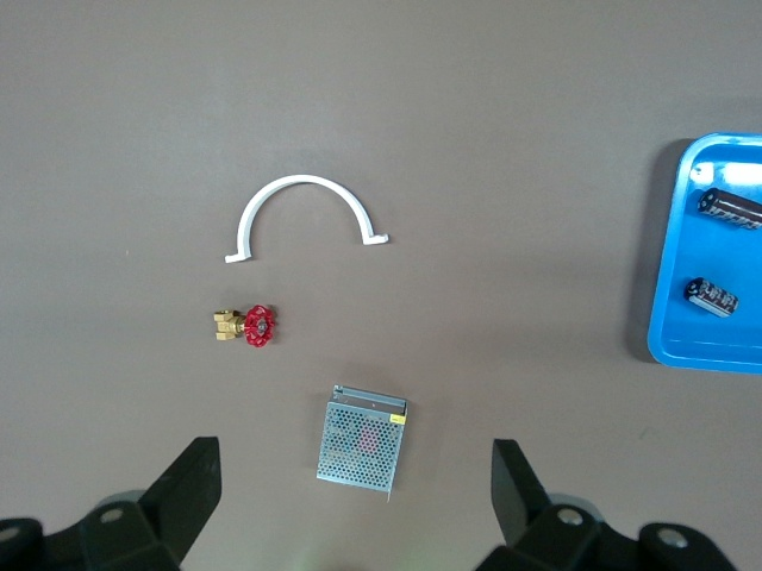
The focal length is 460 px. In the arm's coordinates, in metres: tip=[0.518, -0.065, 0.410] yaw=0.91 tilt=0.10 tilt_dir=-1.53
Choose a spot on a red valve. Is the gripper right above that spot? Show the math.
Red valve: at (248, 324)
Spot straight below the gripper: (402, 289)
Offset right in the image ≈ -0.185 m
Offset up in the image ≈ -0.035 m
Image right, in the arm's axes = (cos(yaw), sin(yaw)) = (cos(0.91), sin(0.91)) = (0.614, 0.790)
Image up, in the arm's axes = (-sin(yaw), cos(yaw)) = (-0.790, 0.614)
Move = offset right * image right + offset up * image up = -0.185 * (0.614, 0.790) + (-0.035) * (-0.790, 0.614) = (-0.086, -0.168) m
Goal = tip + move = (0.518, -0.065) + (-0.086, -0.168) = (0.432, -0.233) m
Distance to move = sqrt((-0.086)^2 + (-0.168)^2) = 0.189 m
Lined up (within 0.02 m)? 0.189 >= 0.02, so no
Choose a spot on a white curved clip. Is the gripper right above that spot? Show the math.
White curved clip: at (305, 180)
Spot straight below the gripper: (402, 289)
Offset right in the image ≈ -0.111 m
Offset up in the image ≈ 0.134 m
Image right, in the arm's axes = (cos(yaw), sin(yaw)) = (cos(0.91), sin(0.91)) = (0.614, 0.790)
Image up, in the arm's axes = (-sin(yaw), cos(yaw)) = (-0.790, 0.614)
Move = offset right * image right + offset up * image up = -0.111 * (0.614, 0.790) + 0.134 * (-0.790, 0.614) = (-0.174, -0.005) m
Goal = tip + move = (0.518, -0.065) + (-0.174, -0.005) = (0.344, -0.070) m
Distance to move = sqrt((-0.174)^2 + (-0.005)^2) = 0.174 m
Lined up (within 0.02 m)? 0.174 >= 0.02, so no
